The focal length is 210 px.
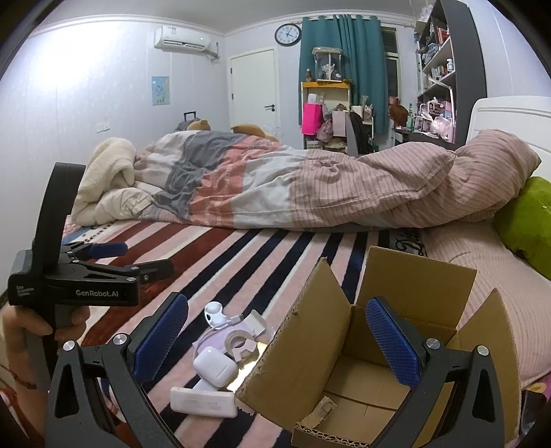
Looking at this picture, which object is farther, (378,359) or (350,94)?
(350,94)

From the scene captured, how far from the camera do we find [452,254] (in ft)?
1.125

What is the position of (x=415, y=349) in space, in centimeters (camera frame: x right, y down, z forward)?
(5.6, 4.5, 6.1)

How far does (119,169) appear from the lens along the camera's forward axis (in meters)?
0.613

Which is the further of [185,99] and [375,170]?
[185,99]

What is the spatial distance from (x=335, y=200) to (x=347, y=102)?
252.6 centimetres

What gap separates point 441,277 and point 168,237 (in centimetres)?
61.4

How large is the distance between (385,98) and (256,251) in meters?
2.742

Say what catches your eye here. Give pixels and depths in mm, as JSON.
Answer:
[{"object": "box", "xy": [423, 287], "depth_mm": 175}]

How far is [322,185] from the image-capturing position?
1.656 feet

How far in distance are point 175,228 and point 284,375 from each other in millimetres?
573

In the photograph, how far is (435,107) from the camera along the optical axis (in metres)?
1.277

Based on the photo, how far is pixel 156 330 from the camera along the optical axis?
7.5cm

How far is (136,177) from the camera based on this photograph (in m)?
0.713

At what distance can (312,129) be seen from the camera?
7.788ft

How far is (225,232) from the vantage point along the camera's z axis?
1.885 ft

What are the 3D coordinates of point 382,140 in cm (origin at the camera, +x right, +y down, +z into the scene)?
(142.6, -125.0, 234.3)

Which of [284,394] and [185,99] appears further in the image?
[185,99]
